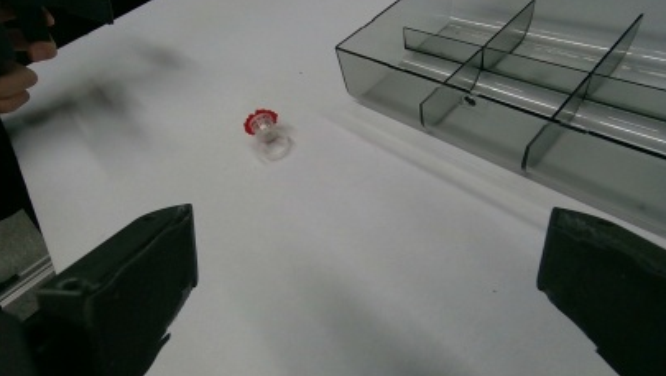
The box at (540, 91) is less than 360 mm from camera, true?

yes

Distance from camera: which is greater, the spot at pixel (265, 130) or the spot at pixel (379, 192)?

the spot at pixel (265, 130)

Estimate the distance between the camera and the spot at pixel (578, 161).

~145 mm

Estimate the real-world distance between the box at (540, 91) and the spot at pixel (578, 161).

~79 mm

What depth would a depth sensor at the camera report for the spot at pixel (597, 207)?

~158 mm

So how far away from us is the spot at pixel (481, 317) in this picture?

~143 mm

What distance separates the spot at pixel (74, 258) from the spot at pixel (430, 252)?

~216 mm

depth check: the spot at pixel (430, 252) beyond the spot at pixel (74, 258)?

no

